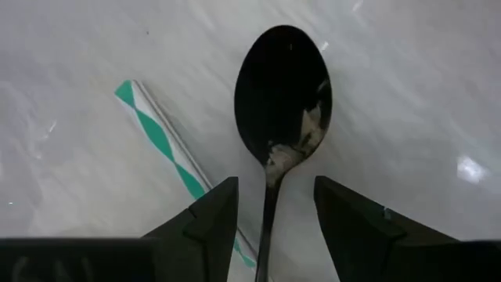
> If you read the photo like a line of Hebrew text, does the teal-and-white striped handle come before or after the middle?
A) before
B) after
B
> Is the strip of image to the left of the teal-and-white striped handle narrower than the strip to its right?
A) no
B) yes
B
